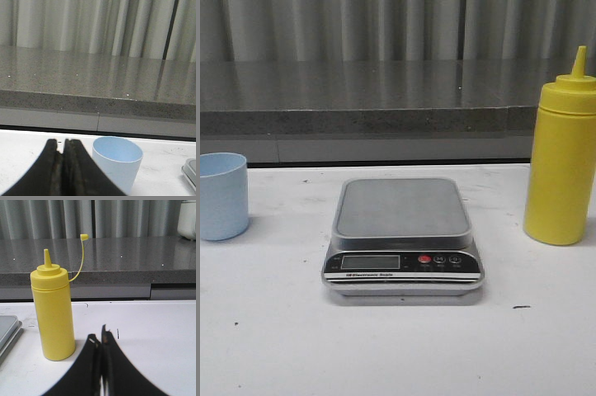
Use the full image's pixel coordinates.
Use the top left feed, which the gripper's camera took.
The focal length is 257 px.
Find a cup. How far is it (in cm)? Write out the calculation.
Location: (117, 163)
Opposite edges: (92, 153), (138, 170)
Apparent span = √((138 - 92)² + (170 - 153)²) = 49 px
Physical span ≈ 7.0 cm
Depth = focal length · physical span / apparent span = 257 · 7.0 / 49 = 36.7 cm
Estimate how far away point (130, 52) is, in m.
1.199
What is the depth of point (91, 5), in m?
1.127
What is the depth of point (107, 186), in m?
0.081
